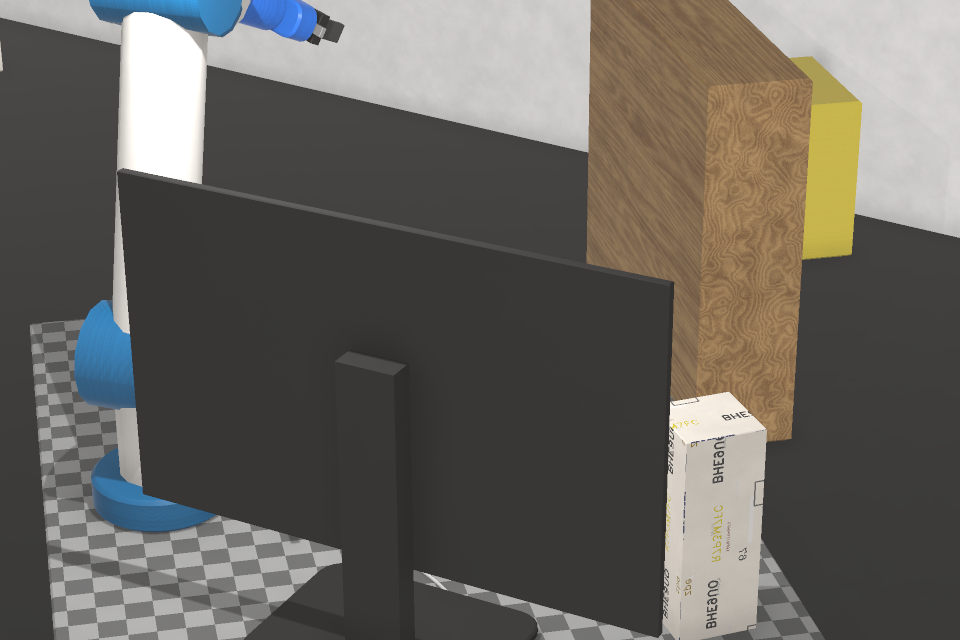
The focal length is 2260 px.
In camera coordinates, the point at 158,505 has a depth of 6.9 ft.
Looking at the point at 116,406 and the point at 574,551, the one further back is the point at 116,406.
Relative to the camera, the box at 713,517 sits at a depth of 6.3 ft.
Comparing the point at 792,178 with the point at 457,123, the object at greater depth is the point at 457,123.
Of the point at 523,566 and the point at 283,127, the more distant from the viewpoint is the point at 283,127.
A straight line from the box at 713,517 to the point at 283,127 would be 10.4 ft long.
